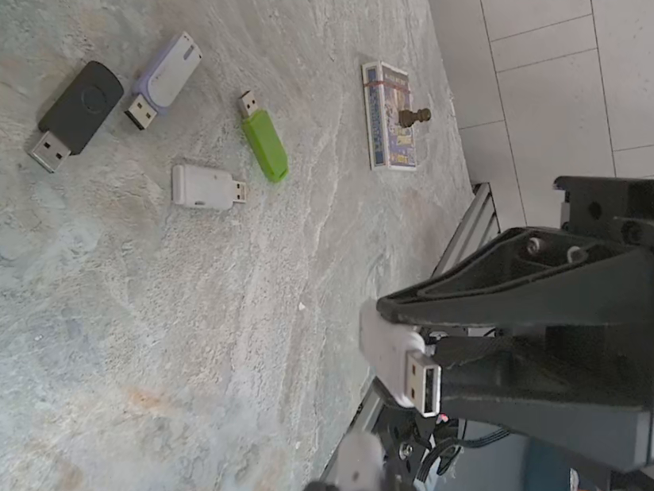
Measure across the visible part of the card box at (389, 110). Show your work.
Physical size ≈ 8.8 cm
Opposite edges: (384, 63), (396, 170)
Apparent size = √((396 − 384)² + (170 − 63)²) = 108 px
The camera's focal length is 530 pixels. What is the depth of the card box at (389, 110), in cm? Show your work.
Distance from the camera = focal length × physical size ÷ apparent size = 530 × 8.8 ÷ 108 = 43.2 cm
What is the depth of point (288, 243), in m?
0.348
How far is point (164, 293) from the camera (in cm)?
26.1
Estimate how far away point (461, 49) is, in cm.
67.6
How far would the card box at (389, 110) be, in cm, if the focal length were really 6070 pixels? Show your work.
Distance from the camera = focal length × physical size ÷ apparent size = 6070 × 8.8 ÷ 108 = 494.6 cm
